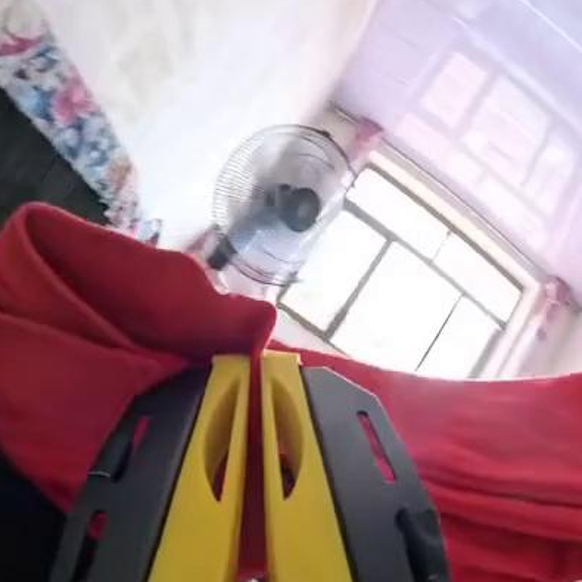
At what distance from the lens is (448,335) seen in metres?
4.03

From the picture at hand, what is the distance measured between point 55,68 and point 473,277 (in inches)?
162.93

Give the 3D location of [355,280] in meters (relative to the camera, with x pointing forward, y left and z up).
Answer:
(3.956, -0.618, 0.107)

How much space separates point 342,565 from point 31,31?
90.0 cm

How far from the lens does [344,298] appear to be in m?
3.94

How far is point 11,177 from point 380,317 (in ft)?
11.63

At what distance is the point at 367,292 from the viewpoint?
396.4 cm

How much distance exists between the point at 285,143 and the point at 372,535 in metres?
1.69

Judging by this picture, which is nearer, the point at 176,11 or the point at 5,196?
the point at 5,196

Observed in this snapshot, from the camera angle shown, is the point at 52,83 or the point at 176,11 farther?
the point at 176,11

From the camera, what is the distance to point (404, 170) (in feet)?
13.37

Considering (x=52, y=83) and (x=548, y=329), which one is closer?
(x=52, y=83)

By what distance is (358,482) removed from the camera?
78 mm

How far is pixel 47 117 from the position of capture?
0.78 metres

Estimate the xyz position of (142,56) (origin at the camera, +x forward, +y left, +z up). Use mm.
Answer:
(1246, 478, 808)

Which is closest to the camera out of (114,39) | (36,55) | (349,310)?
(36,55)

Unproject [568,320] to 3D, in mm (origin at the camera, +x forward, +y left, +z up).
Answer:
(4233, -3208, -226)

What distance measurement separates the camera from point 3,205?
0.79 m

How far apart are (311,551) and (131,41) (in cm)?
146.4

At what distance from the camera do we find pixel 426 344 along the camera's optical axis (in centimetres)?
399.2

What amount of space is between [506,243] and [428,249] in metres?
0.97

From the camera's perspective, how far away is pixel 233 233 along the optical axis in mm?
1643

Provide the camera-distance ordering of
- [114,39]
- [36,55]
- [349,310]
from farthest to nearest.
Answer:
[349,310] > [114,39] > [36,55]
